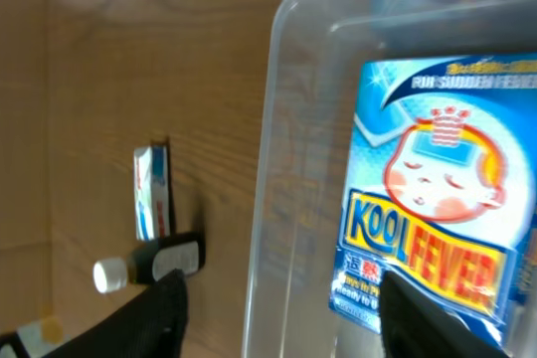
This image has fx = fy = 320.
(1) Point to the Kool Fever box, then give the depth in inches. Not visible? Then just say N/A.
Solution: (443,189), 7 inches
